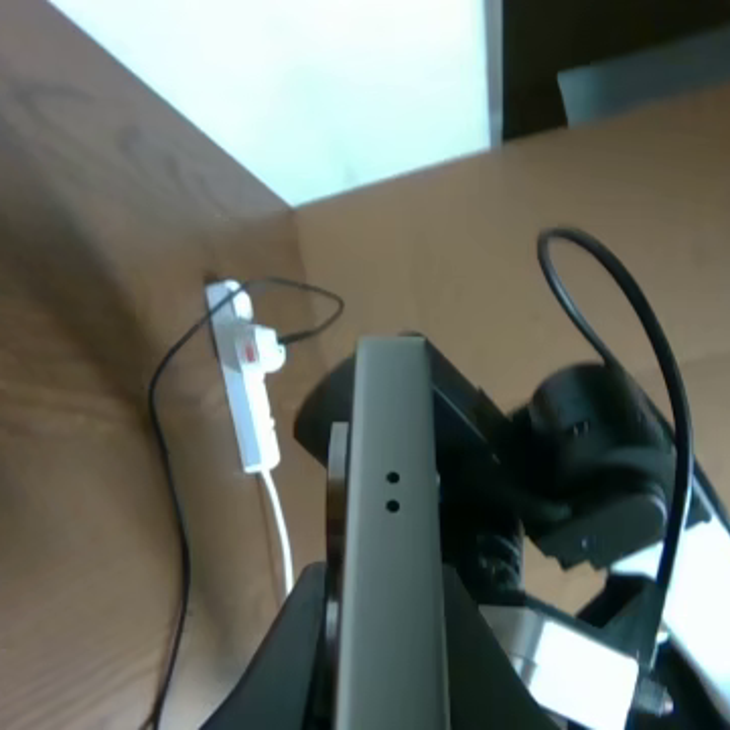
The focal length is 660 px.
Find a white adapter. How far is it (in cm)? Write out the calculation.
Pixel: (248, 347)
Opposite edges: (235, 282), (277, 464)
Apparent size = sqrt((277 - 235)**2 + (464 - 282)**2) = 187 px
Physical size ~ 20.8 cm
Depth = focal length * physical size / apparent size = 660 * 20.8 / 187 = 73.4 cm
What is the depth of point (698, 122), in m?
1.02
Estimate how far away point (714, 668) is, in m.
0.34
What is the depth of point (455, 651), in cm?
6.8
